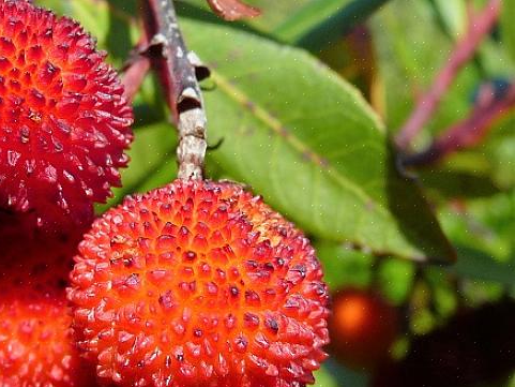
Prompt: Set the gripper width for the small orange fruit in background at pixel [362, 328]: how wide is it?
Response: 0.5 inches.

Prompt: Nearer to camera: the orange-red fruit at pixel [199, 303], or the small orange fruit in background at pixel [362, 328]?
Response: The orange-red fruit.

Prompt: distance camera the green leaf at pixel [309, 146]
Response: 5.4 inches.

